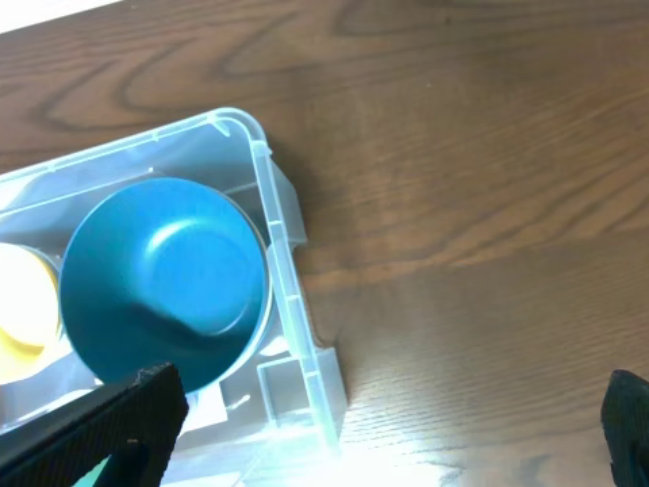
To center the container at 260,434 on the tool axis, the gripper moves 12 centimeters left and 27 centimeters down.
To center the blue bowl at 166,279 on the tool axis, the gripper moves 20 centimeters left and 12 centimeters down.
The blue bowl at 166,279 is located 36 centimeters from the end effector's fingertips.
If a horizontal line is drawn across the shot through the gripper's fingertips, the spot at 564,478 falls below it.
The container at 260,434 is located 37 centimeters from the end effector's fingertips.
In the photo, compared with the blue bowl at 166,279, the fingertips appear lower.
